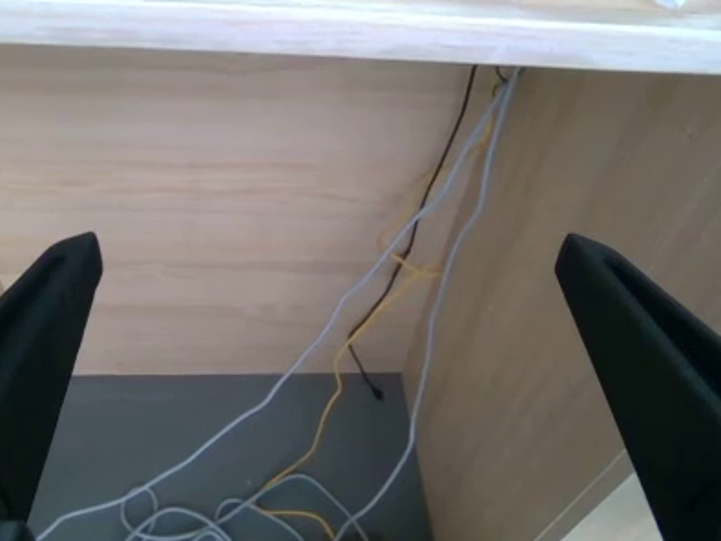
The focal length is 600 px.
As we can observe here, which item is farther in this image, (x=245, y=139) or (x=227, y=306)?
(x=227, y=306)

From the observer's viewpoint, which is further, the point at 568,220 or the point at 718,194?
the point at 568,220

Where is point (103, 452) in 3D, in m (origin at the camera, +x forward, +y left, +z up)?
(1.029, 0.464, -0.328)

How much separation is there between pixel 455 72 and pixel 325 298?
44.7cm

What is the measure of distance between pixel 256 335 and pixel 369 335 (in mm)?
213

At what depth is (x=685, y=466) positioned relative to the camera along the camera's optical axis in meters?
0.096

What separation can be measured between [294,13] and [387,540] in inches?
39.44

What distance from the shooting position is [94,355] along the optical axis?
42.83 inches

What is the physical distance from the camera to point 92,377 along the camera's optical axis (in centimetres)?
111.3

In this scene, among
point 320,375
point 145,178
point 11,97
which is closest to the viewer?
point 11,97

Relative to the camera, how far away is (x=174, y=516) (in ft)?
3.250

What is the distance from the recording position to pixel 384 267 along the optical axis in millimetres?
1021

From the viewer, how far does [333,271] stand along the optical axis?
101.2 centimetres

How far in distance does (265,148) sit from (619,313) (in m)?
0.750

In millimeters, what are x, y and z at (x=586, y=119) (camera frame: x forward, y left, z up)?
(633, -221, 149)

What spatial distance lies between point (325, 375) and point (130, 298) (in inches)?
16.43

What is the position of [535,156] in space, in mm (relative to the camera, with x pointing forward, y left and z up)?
(728, -198, 131)

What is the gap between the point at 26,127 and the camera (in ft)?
2.416

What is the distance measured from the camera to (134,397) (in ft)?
3.621

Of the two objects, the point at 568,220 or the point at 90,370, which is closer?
the point at 568,220

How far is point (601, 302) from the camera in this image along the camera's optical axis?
0.122 meters

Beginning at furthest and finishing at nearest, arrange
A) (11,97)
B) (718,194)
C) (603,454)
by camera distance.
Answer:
(11,97), (603,454), (718,194)

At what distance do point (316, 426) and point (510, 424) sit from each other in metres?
0.443
